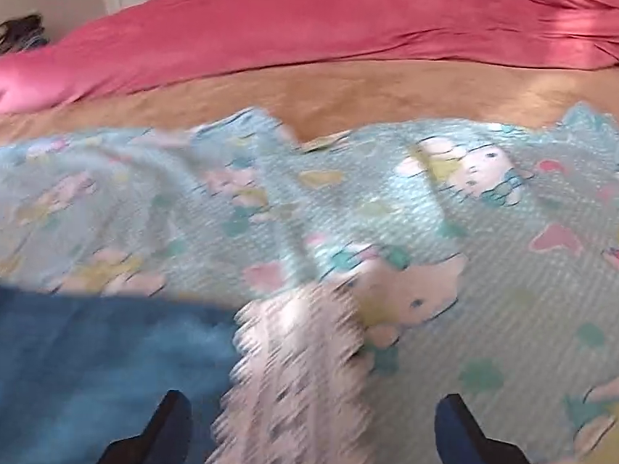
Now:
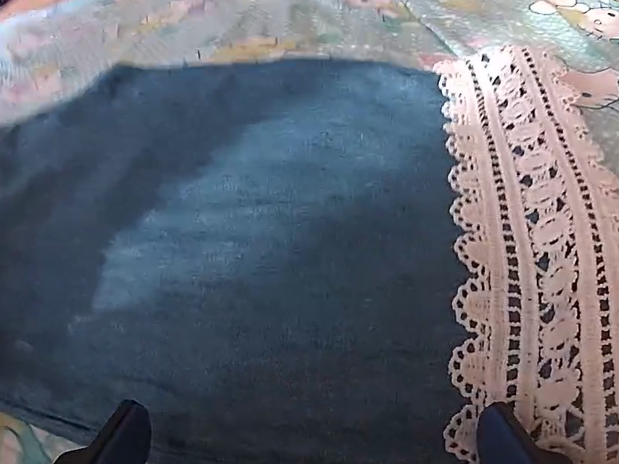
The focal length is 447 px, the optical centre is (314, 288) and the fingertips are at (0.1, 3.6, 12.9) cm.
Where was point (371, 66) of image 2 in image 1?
[183, 311]
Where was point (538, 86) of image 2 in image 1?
[318, 341]
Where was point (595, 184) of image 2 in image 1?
out of view
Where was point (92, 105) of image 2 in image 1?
out of view
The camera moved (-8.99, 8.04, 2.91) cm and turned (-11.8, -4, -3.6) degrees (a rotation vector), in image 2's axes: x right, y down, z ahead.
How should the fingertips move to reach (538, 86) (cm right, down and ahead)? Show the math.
Same point in image 1: (318, 341)
Lens distortion: too large to triangulate
Estimated depth ≈ 17.5 cm
Right of the camera ≈ 10.5 cm
Down from the camera ≈ -9.5 cm
From the fingertips = (right, down, depth) - fingertips = (10.5, -9.5, 17.5) - (0.1, 3.6, 12.9) = (10.4, -13.1, 4.6) cm
Between the fingers? no
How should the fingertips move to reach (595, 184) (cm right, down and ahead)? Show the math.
Same point in image 1: out of view, so can't triangulate
Estimated depth ≈ 14.0 cm
Right of the camera ≈ 10.6 cm
Down from the camera ≈ -3.9 cm
From the fingertips = (right, down, depth) - fingertips = (10.6, -3.9, 14.0) - (0.1, 3.6, 12.9) = (10.5, -7.5, 1.1) cm
Between the fingers? no
